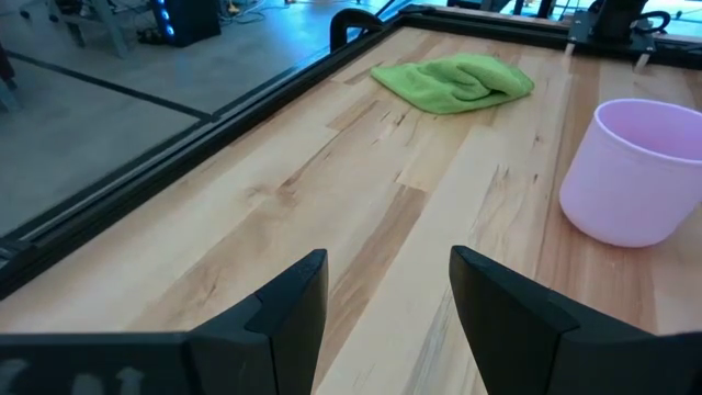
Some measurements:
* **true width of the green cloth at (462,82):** 0.068 m
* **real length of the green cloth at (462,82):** 0.171 m
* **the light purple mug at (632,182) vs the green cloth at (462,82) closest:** The light purple mug
